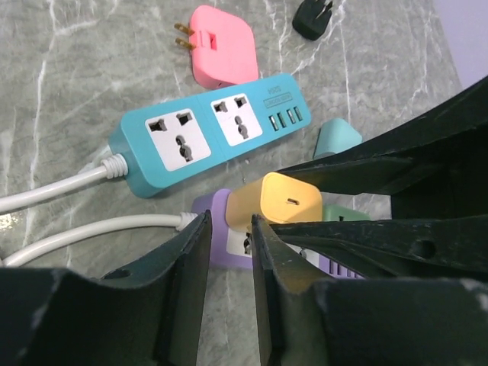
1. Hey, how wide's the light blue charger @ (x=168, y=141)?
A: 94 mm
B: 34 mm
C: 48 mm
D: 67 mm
C: 48 mm
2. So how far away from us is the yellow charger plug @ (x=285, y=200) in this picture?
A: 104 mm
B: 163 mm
B: 163 mm
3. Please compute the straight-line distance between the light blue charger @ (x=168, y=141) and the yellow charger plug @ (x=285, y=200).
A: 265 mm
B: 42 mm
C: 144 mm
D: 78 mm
D: 78 mm
